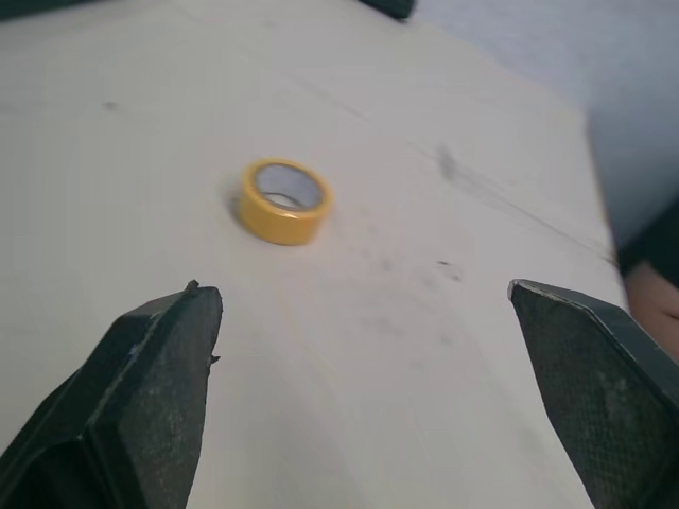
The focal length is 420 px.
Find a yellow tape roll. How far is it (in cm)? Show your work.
Position in the image: (283, 206)
Edge pixels: (244, 189), (324, 216)
Span in pixels = √((324 − 244)² + (216 − 189)²) = 84 px
True span ≈ 3.9 cm
Depth = focal length × true span ÷ span in pixels = 420 × 3.9 ÷ 84 = 19.5 cm
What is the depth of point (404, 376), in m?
0.167
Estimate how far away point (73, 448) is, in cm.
5.5
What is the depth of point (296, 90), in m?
0.304
